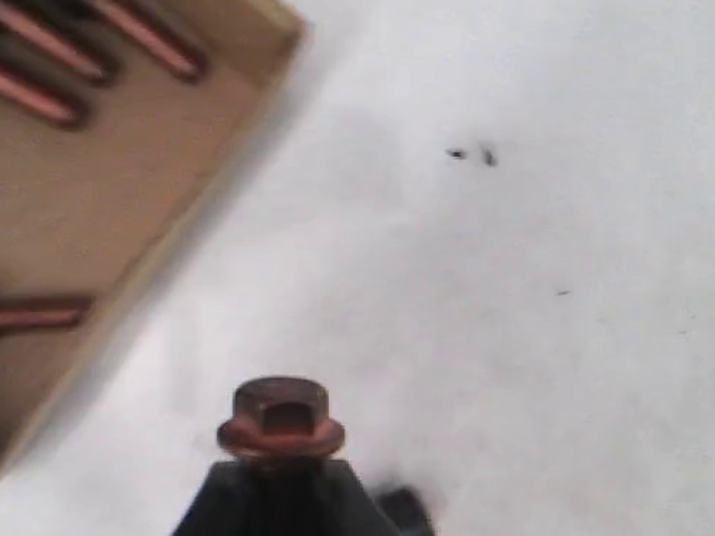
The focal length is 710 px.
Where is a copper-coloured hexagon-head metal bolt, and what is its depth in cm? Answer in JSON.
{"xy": [282, 424], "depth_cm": 10.3}
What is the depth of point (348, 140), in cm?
23.0
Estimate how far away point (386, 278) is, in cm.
23.6
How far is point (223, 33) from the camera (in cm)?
21.8
